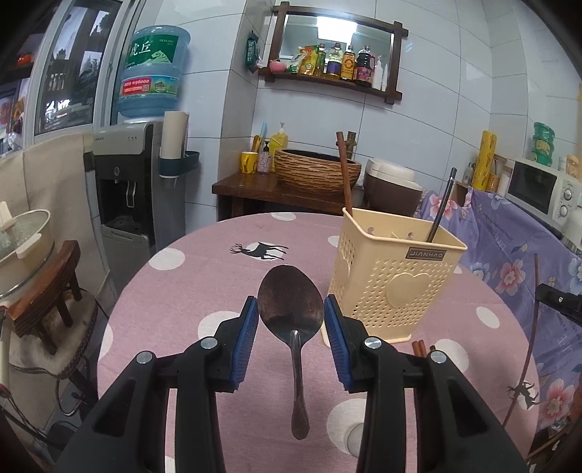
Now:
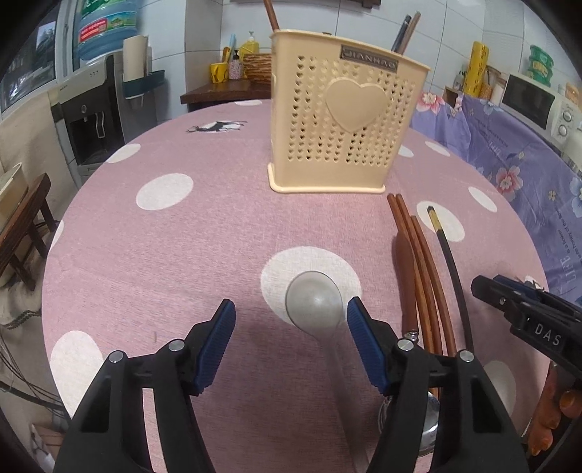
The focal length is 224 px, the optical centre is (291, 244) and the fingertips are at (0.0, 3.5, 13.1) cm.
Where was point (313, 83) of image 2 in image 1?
[380, 278]
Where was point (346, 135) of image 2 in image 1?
[392, 310]
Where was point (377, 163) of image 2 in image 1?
[410, 322]
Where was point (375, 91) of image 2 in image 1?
[422, 278]
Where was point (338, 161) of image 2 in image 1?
[382, 325]
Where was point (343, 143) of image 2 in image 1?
[388, 315]
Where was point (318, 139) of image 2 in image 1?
[371, 313]
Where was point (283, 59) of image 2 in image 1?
[363, 260]
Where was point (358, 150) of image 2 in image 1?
[398, 317]
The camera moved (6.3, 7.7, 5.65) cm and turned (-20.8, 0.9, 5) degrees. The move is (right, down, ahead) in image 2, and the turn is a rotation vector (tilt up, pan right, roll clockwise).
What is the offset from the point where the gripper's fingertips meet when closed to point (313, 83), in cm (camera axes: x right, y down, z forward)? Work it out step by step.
Same point in image 1: (380, 278)
Lens distortion: too large to triangulate
Depth by eye ≈ 13.9 cm
Right of the camera ≈ 1.7 cm
Down from the camera ≈ -12.4 cm
From the fingertips = (right, down, depth) − fingertips = (1.7, -12.4, 13.9) − (0.0, 3.5, 13.1) = (1.7, -15.9, 0.8) cm
If I closed now, would that point be between the fingertips? no
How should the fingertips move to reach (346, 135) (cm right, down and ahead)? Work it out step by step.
Same point in image 1: (392, 310)
Lens distortion: too large to triangulate
Depth by eye ≈ 18.0 cm
Right of the camera ≈ 4.9 cm
Down from the camera ≈ -9.7 cm
From the fingertips = (right, down, depth) − fingertips = (4.9, -9.7, 18.0) − (0.0, 3.5, 13.1) = (4.9, -13.2, 4.9) cm
If I closed now, would that point be between the fingertips? no
